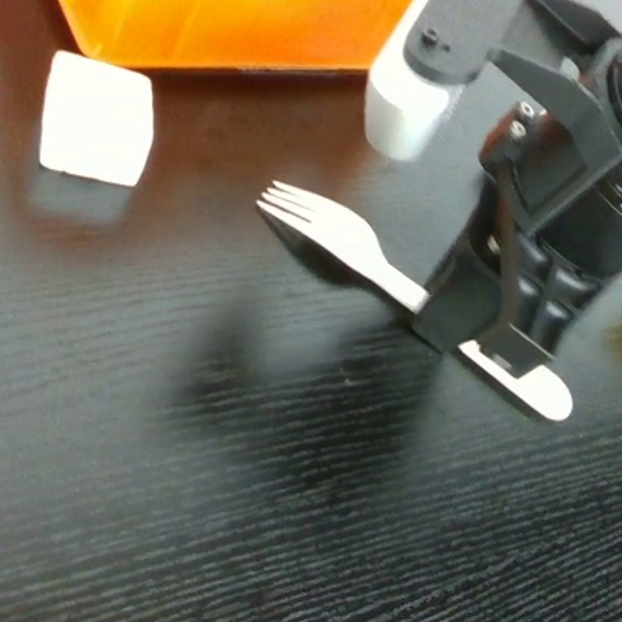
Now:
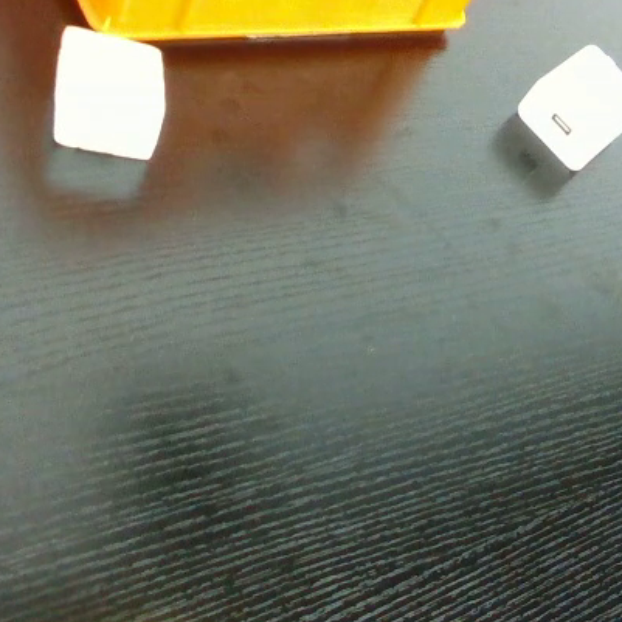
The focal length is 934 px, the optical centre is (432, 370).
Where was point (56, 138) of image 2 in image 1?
[42, 161]
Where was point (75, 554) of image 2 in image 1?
[42, 581]
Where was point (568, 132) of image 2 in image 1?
hidden
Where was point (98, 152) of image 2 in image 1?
[84, 177]
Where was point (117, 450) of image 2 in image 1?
[89, 477]
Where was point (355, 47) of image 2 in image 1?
[344, 84]
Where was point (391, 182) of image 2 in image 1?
[375, 218]
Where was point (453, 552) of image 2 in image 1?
[423, 591]
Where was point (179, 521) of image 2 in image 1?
[149, 551]
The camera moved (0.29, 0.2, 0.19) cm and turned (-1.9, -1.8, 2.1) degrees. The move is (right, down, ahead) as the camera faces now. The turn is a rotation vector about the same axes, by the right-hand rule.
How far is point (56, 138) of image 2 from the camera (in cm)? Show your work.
Same point in image 1: (42, 161)
Lens distortion: small
Without the rotation = (42, 161) rotated by (1.9, 1.8, -2.1) degrees = (65, 145)
Shift in x = 65 - 56 = 9 px, too small to triangulate
Depth ≈ 36.1 cm
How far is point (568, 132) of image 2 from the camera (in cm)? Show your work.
Same point in image 1: hidden, so can't triangulate
Depth ≈ 48.6 cm
